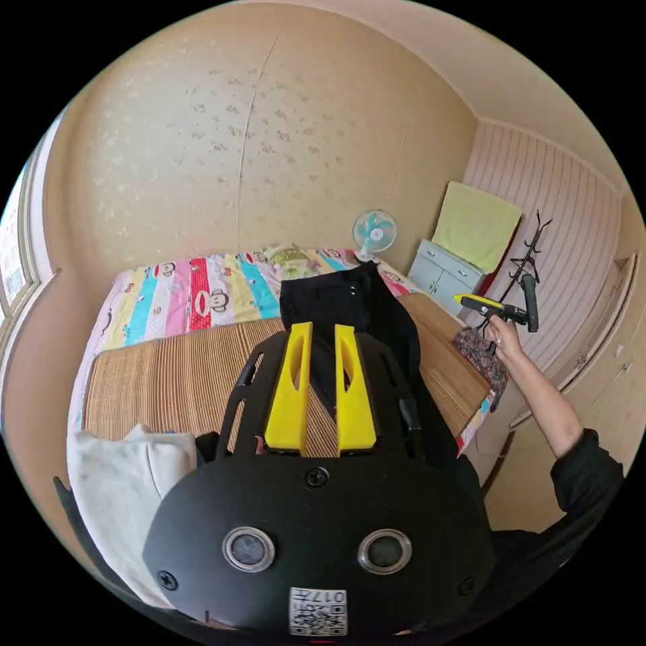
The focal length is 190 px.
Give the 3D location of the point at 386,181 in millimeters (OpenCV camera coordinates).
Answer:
(722, -1783, 1792)

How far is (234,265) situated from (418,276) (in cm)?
275.6

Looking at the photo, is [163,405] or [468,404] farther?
[468,404]

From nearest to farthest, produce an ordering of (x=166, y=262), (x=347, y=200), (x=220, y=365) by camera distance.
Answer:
(x=220, y=365)
(x=166, y=262)
(x=347, y=200)

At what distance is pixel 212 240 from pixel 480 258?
3345 mm

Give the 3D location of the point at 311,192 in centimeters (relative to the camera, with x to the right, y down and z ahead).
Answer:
(-14.7, -134.1, 155.5)

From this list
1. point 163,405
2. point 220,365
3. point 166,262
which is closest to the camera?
point 163,405

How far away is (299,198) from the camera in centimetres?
155.3

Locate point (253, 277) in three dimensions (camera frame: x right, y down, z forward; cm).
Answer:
(-54.9, -39.6, 133.5)

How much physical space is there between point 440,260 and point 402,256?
60.5cm

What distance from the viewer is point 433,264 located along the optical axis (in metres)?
2.621

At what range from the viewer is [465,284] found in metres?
2.289

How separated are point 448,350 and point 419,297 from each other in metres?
0.668

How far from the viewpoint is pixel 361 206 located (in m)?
1.892

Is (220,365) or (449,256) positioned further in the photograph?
(449,256)

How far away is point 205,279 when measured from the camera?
3.936 feet

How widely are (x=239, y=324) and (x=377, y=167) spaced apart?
2.180m

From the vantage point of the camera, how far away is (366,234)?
1863mm

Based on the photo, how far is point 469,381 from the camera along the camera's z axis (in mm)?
975

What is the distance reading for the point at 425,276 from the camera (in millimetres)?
2790

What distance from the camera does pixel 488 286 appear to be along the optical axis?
233.9 centimetres

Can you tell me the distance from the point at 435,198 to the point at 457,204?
361 millimetres
